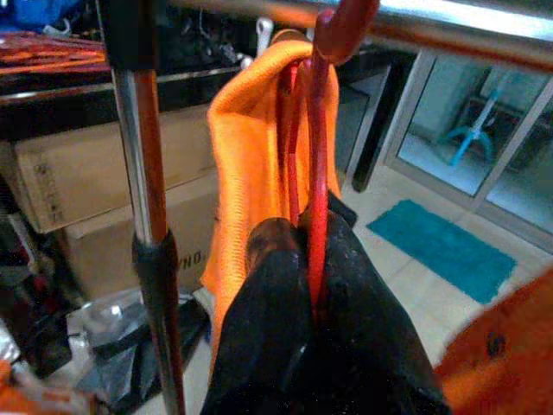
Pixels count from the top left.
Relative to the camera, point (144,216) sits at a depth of 23cm.
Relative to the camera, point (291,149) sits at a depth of 15cm.
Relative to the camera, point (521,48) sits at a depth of 11cm.
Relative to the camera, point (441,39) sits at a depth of 11cm.
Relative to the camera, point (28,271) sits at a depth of 79cm.
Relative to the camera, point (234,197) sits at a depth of 13cm.
